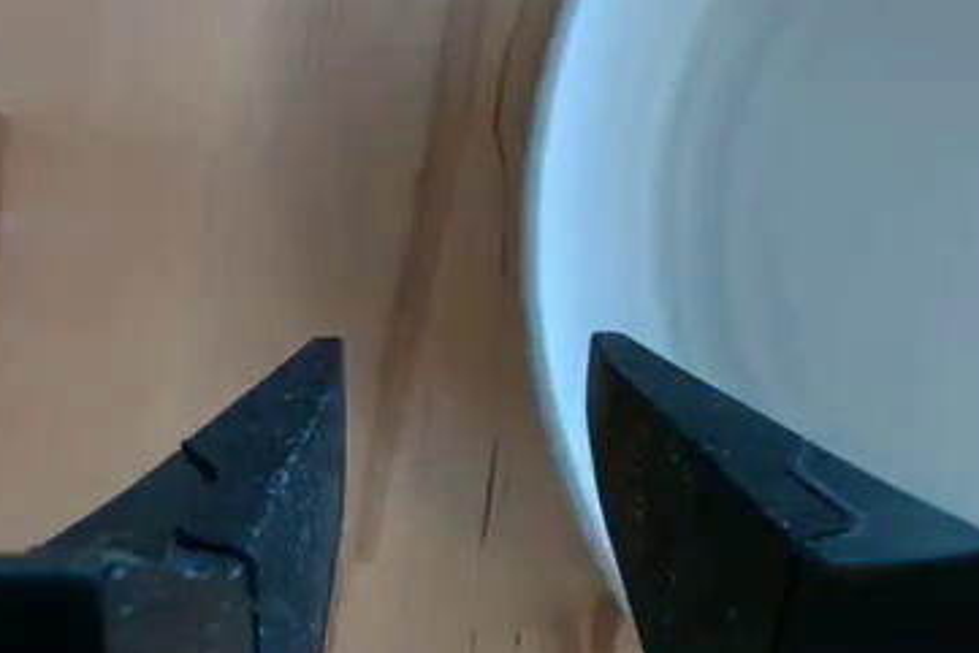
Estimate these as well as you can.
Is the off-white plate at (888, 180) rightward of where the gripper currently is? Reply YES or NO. YES
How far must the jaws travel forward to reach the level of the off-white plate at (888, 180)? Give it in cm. 4.0
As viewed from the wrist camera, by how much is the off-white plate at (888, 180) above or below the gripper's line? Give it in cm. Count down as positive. -1.3
